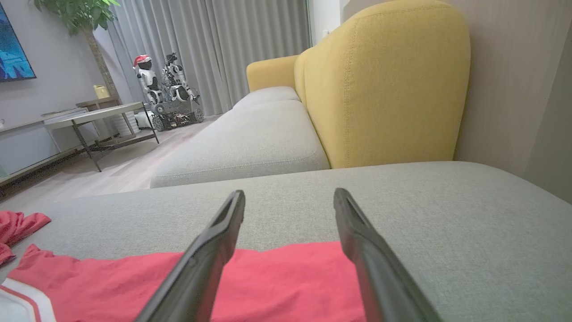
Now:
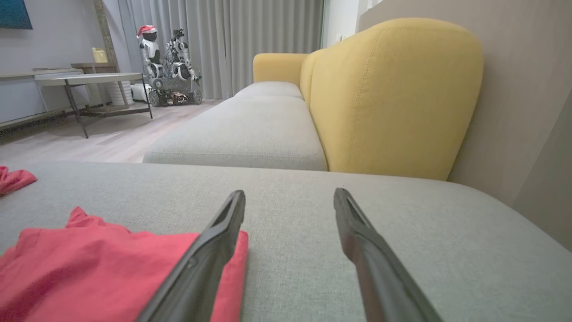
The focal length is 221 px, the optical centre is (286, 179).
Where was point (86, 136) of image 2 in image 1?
[100, 169]
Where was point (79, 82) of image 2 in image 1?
[85, 120]
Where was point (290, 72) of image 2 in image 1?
[284, 75]
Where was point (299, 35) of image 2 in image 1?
[288, 37]
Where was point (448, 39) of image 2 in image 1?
[428, 16]
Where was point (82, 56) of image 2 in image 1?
[86, 95]
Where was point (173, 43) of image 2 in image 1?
[168, 67]
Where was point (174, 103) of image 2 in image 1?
[177, 124]
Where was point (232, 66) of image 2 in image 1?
[227, 80]
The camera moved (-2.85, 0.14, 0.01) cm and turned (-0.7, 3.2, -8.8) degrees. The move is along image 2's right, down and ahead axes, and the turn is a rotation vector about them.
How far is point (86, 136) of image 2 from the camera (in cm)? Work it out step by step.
Same point in image 1: (100, 169)
Lens distortion: small
Without the rotation = (100, 169) rotated by (0.7, -3.2, 8.8) degrees = (82, 135)
Shift in x = 82 − 86 = -4 px, too small to triangulate
Depth by eye ≈ 173.0 cm
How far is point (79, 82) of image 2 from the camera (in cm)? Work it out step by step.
Same point in image 1: (85, 120)
Lens distortion: too large to triangulate
Depth by eye ≈ 161.6 cm
